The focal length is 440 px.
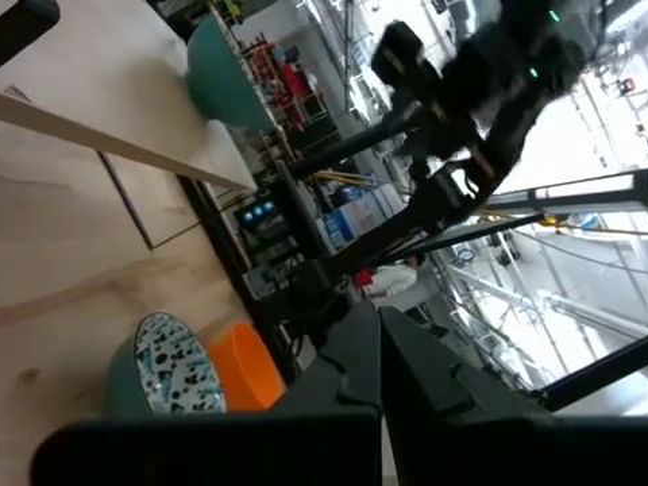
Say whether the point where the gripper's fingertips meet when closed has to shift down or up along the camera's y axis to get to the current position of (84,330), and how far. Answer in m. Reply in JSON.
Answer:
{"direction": "down", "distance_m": 0.051}

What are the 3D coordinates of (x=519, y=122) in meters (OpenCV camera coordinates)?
(0.190, -0.117, 0.416)

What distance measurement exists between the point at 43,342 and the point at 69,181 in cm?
21.3

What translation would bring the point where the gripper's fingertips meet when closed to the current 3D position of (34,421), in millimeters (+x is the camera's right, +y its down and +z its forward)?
(-189, 88, 159)

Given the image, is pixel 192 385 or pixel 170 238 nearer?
pixel 192 385

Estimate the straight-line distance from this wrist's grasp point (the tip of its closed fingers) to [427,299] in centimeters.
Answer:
457.3

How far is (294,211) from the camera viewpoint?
142.3 centimetres

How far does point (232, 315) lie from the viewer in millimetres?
773

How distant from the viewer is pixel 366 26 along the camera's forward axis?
405.6 centimetres

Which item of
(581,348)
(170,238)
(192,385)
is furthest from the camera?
(581,348)

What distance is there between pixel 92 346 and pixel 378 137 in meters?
1.007

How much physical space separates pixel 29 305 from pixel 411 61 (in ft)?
1.283

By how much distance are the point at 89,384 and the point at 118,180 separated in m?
0.326

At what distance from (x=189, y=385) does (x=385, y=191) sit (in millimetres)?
1139

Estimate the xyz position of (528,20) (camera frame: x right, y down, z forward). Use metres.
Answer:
(0.184, -0.199, 0.383)

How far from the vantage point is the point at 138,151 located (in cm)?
24.6

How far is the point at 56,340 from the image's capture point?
12.72 inches

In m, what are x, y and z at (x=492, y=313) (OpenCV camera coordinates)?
(1.741, 0.734, 4.435)

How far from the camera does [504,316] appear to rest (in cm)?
440.7

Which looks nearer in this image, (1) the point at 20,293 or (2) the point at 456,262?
(1) the point at 20,293

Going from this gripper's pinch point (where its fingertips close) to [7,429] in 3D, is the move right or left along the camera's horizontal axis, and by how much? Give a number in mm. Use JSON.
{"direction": "left", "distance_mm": 190}

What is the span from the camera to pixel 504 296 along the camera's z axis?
4.410 m

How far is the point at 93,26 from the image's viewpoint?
10.38 inches

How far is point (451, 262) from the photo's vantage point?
4.528 m

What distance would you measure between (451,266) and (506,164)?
4.264m

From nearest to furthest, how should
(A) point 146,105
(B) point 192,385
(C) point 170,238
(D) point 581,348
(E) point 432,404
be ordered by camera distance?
(E) point 432,404, (A) point 146,105, (B) point 192,385, (C) point 170,238, (D) point 581,348

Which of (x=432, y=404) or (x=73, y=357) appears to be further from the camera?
(x=73, y=357)
